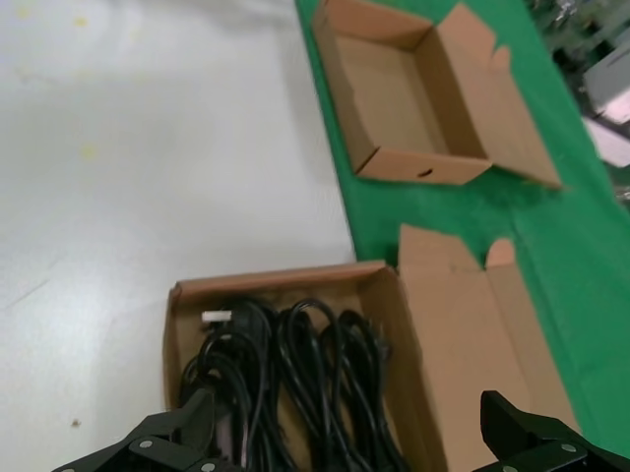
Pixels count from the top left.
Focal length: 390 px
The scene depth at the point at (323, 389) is 29 cm.
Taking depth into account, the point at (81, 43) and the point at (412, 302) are 40 cm apart.
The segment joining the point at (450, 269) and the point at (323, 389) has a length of 20 cm.
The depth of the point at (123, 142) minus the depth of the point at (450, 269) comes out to -7 cm.
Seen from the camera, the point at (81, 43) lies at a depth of 37 cm.
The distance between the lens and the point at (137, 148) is 35 cm.
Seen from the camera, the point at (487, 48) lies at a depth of 64 cm.
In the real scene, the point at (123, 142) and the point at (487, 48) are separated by 59 cm, point to point.
